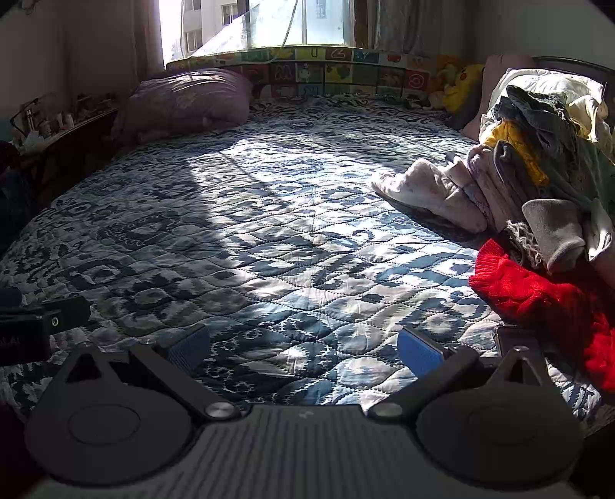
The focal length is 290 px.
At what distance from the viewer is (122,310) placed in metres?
0.357

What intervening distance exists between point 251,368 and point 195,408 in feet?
0.859

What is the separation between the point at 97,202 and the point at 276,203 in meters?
0.563

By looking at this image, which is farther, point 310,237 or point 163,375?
point 310,237

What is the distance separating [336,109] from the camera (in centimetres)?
149.5

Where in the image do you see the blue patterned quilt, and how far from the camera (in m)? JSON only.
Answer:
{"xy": [269, 237], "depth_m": 0.495}

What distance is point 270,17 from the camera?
129.5cm

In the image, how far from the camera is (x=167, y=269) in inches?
16.86

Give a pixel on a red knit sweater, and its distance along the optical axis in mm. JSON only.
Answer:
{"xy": [546, 299], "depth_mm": 270}

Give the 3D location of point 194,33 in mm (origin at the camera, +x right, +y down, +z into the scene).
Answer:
(-721, -1491, 1338)

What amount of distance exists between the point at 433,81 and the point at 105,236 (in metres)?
1.968

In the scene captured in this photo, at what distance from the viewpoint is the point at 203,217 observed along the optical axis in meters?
0.554

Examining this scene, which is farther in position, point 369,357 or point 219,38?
point 219,38

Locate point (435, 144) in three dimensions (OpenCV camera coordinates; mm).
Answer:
(527, -463, 1001)

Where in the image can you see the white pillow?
[546, 82]

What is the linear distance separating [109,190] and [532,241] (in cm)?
109.3

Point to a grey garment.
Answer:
(554, 233)

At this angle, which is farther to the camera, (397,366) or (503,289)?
(503,289)

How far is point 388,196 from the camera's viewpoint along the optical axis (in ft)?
1.922

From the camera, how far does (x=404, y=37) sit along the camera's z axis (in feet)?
4.212

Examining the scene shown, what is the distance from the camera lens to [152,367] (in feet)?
0.230
